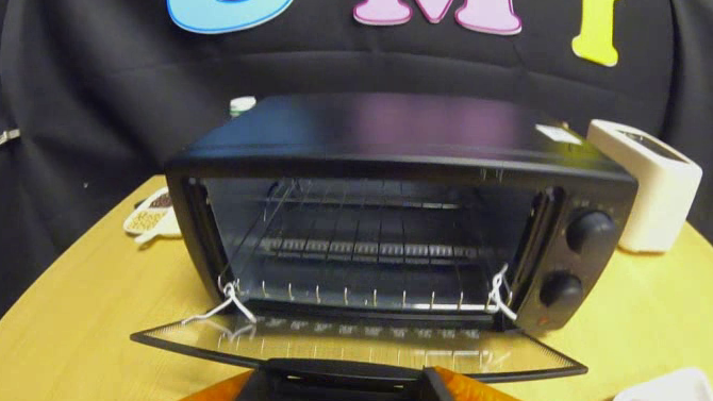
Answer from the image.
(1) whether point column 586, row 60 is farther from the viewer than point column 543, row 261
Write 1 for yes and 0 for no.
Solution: 1
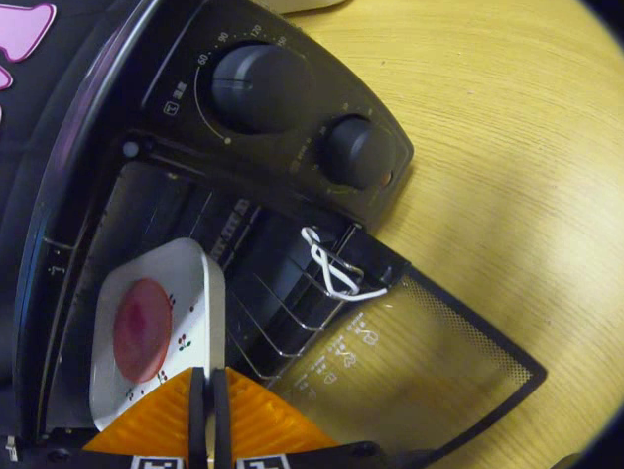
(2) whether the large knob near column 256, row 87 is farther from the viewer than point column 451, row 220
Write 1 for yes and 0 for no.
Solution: 0
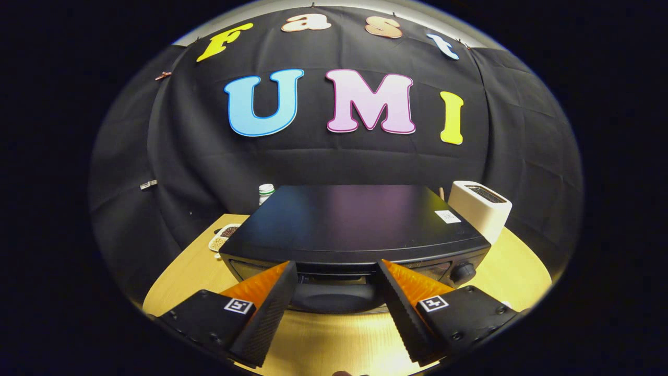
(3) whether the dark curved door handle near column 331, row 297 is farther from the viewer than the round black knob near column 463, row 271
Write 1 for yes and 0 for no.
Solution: 0
